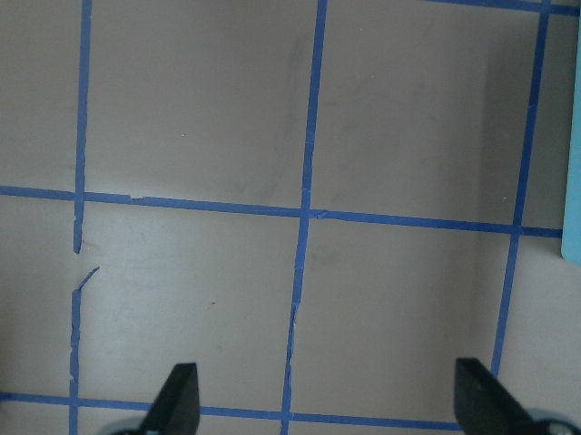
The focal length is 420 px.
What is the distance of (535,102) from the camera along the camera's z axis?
45.4 centimetres

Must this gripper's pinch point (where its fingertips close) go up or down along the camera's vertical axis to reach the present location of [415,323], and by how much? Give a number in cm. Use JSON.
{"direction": "down", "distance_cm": 6.6}

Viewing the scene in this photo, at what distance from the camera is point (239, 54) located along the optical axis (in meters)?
0.442

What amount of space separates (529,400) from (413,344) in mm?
159

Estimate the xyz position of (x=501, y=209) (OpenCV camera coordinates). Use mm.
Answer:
(230, -5, 469)

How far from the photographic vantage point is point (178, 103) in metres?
0.447

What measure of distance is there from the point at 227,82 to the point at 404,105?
0.627ft

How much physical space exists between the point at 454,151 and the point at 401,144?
0.193 feet

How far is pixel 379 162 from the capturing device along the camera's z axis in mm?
459

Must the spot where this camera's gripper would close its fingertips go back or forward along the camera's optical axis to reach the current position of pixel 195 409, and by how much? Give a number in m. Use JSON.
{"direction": "back", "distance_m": 0.018}

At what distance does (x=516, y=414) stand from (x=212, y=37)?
16.99 inches

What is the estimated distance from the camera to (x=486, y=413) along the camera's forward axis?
0.122 meters

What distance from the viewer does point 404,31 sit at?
44.3 cm

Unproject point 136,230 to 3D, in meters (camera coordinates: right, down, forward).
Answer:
(-0.176, 0.018, 0.463)

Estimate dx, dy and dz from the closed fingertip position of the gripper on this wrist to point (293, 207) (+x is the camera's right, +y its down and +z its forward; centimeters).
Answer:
(-1.3, -6.7, 30.4)

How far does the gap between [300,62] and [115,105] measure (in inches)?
7.95

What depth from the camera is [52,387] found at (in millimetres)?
483

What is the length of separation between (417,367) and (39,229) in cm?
45.4

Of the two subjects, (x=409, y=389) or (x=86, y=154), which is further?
(x=409, y=389)

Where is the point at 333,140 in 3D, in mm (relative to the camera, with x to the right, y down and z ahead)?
(41, -81, 455)

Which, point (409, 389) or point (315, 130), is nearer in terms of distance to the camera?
point (315, 130)

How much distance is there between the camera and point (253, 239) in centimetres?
46.7

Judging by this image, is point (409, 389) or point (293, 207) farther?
point (409, 389)

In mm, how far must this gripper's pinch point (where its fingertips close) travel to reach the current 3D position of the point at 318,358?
344

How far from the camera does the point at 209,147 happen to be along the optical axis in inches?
17.84
